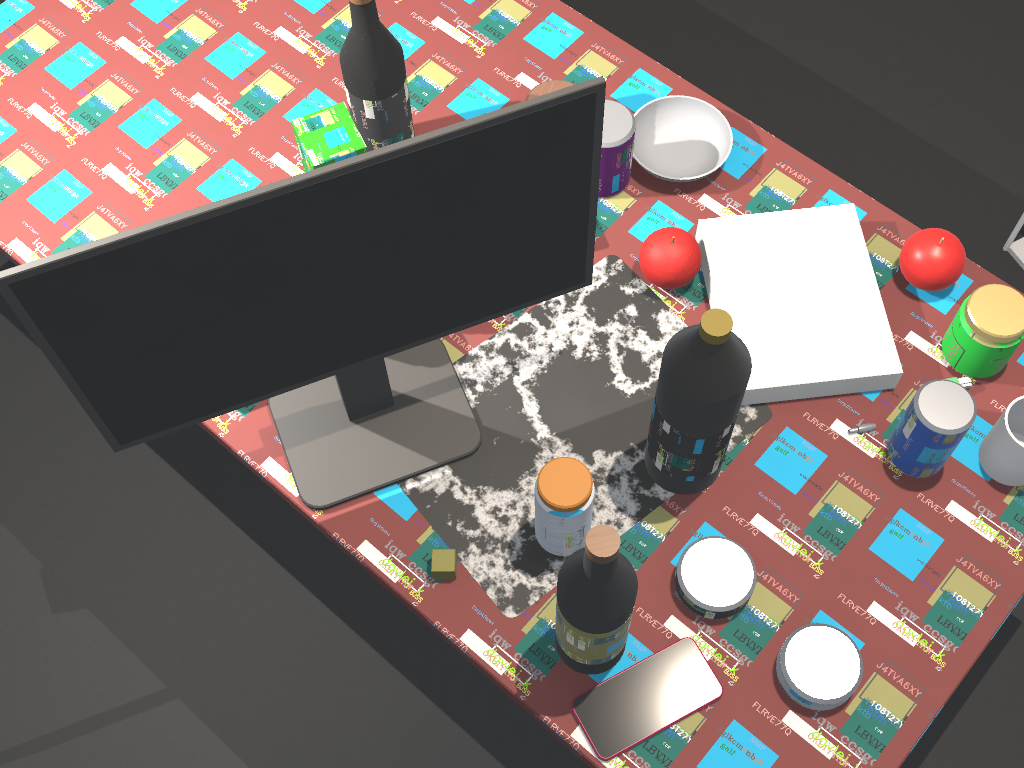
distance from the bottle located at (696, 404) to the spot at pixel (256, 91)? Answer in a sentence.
The straight-line distance between the bottle located at (696, 404) and the spot at pixel (256, 91) is 83 cm.
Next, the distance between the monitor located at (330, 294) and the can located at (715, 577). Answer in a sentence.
The monitor located at (330, 294) and the can located at (715, 577) sit about 51 cm from each other.
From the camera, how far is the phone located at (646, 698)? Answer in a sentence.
In this image, the depth of the phone located at (646, 698) is roughly 132 cm.
